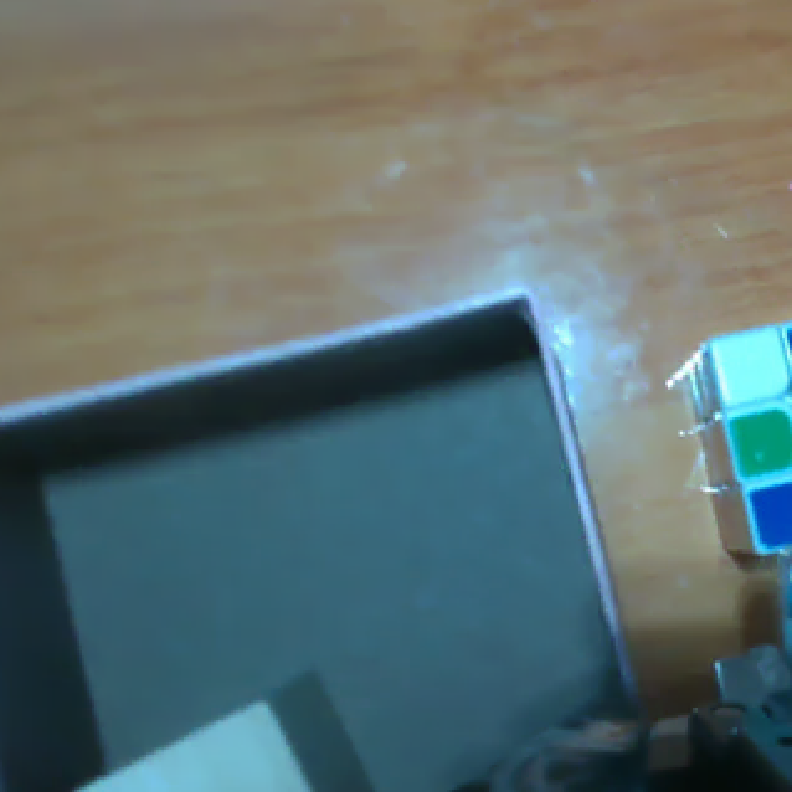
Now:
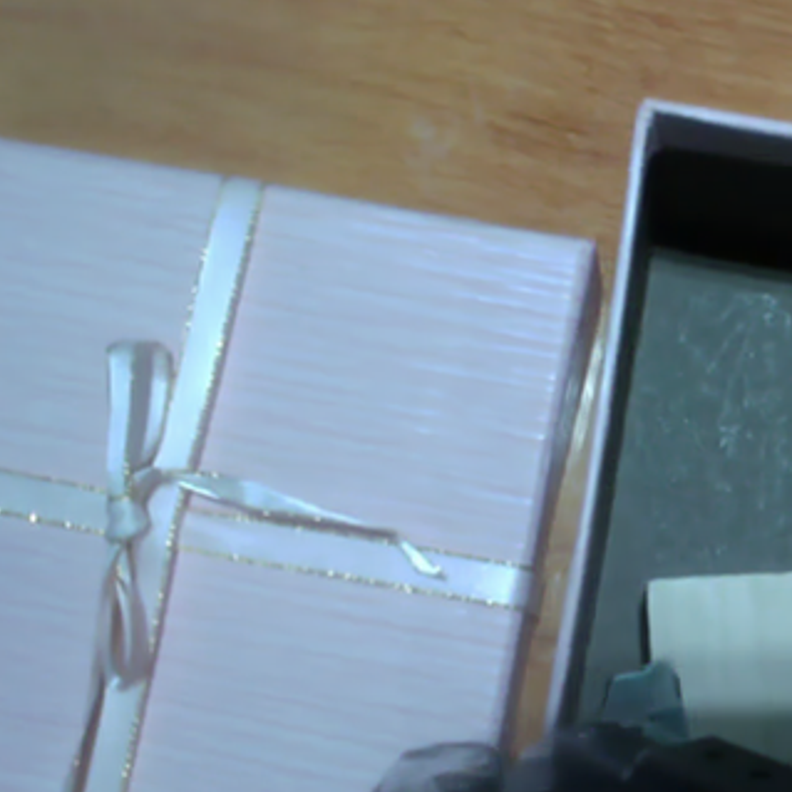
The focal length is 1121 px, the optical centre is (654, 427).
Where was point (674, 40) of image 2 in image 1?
out of view
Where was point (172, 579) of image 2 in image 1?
out of view
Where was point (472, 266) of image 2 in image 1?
out of view
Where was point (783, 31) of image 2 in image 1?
[85, 239]
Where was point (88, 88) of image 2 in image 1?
out of view
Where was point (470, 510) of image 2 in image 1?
out of view
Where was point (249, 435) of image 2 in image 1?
out of view
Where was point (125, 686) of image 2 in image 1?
out of view
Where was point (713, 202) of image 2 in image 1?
[37, 446]
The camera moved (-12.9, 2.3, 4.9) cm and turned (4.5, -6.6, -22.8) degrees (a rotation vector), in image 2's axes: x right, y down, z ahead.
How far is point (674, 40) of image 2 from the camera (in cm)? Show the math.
Same point in image 1: out of view, so can't triangulate
Depth by eye ≈ 28.9 cm
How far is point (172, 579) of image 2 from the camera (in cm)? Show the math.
Same point in image 1: out of view, so can't triangulate
Depth by eye ≈ 23.7 cm
